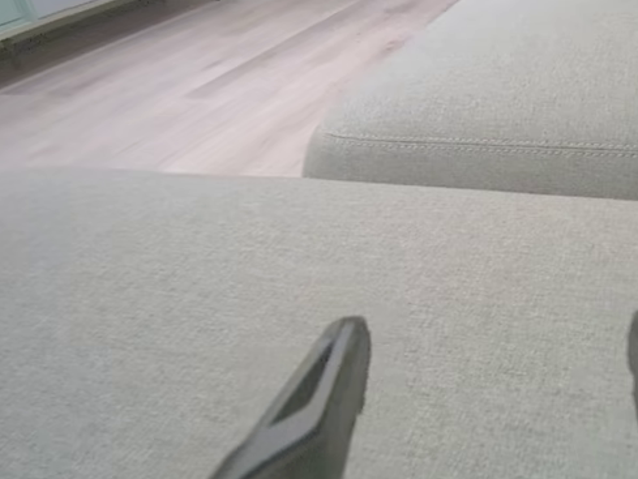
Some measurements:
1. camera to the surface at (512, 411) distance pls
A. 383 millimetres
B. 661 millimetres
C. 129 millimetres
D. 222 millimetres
D
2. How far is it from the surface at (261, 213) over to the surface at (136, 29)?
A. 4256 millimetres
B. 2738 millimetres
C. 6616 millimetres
B
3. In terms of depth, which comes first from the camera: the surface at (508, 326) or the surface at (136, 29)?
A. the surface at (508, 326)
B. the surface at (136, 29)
A
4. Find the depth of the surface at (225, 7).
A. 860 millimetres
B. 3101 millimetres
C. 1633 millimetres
B
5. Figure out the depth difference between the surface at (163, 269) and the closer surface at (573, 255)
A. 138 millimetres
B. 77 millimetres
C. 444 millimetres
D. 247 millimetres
B
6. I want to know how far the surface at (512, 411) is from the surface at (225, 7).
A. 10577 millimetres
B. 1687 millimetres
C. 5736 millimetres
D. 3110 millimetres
D
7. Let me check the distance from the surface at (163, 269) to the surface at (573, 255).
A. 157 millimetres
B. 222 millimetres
B
